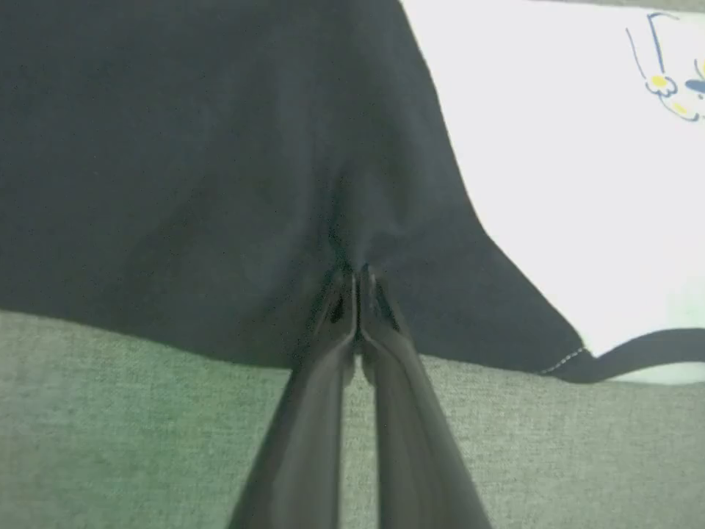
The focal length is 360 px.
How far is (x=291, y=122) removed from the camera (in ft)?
0.362

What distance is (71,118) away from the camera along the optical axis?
0.096 metres

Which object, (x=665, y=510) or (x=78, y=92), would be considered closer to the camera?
(x=78, y=92)

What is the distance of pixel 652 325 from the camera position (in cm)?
14.0

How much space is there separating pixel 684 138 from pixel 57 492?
261 millimetres

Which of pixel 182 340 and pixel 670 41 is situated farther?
pixel 670 41

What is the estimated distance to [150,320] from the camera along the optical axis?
10.1cm

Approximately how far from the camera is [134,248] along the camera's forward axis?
0.331ft

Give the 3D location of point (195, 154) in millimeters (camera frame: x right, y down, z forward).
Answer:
(-47, -33, 105)

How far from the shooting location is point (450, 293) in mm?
122

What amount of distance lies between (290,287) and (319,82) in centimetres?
6.6

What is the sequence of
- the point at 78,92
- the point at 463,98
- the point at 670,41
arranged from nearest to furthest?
the point at 78,92
the point at 463,98
the point at 670,41

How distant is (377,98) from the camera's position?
114 millimetres

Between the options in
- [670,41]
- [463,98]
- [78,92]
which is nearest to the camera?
[78,92]

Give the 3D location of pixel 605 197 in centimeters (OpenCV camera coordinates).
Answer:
(10.0, -2.7, 14.1)

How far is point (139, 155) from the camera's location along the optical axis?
100 millimetres

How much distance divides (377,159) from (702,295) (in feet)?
0.487

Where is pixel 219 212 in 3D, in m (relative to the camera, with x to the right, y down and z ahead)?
(-0.040, -0.016, 0.106)

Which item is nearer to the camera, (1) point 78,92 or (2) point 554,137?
(1) point 78,92

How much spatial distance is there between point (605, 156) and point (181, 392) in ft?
0.574

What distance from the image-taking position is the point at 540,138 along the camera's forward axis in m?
0.137

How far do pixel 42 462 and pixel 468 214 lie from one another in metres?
0.144

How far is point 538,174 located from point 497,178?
0.018m
